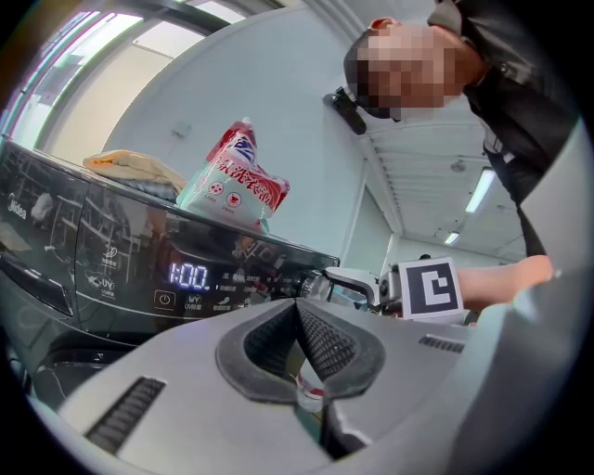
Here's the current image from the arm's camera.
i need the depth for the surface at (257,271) Around 6 in.
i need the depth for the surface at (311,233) Around 53 in.
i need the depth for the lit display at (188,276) Around 4 in.
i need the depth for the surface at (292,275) Around 7 in.
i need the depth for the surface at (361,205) Around 89 in.
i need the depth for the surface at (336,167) Around 57 in.
